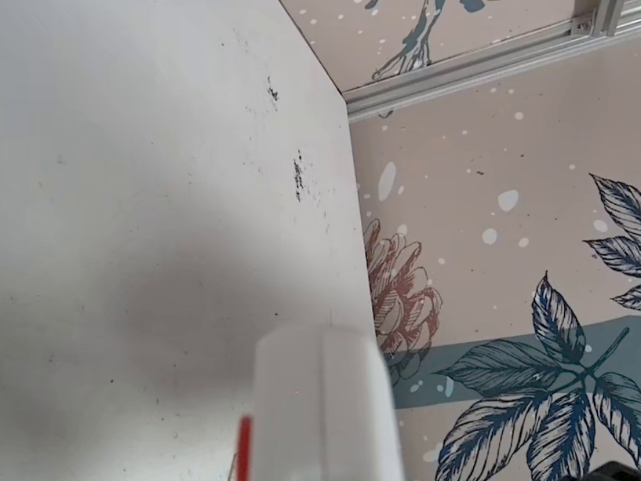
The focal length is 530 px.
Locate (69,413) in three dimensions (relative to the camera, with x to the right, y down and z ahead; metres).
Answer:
(-0.116, 0.075, 0.237)

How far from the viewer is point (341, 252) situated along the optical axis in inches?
28.84

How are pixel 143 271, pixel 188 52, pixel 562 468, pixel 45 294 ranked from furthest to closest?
pixel 562 468
pixel 188 52
pixel 143 271
pixel 45 294

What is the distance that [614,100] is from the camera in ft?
2.744

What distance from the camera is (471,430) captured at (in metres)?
0.817

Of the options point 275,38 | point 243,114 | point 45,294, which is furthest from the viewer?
point 275,38

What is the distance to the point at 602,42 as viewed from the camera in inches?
33.76

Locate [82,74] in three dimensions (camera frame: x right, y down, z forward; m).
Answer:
(-0.132, -0.085, 0.293)

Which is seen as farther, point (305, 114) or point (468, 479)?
point (468, 479)

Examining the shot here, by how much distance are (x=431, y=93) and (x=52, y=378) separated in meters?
0.826

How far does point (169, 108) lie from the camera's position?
14.75 inches

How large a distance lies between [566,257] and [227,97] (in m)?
0.584

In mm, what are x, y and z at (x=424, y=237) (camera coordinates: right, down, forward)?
(172, -3, 900)

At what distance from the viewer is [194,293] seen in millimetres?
359

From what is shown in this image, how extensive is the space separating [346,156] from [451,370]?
1.187 ft

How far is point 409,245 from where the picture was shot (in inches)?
35.72

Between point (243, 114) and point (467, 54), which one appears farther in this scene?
point (467, 54)

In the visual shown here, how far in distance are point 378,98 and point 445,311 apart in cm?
36.9

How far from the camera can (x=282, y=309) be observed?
1.640 ft

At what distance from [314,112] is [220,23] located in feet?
0.843

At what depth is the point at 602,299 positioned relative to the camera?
0.783m

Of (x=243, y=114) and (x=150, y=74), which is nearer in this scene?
(x=150, y=74)

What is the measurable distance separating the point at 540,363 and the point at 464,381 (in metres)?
0.115
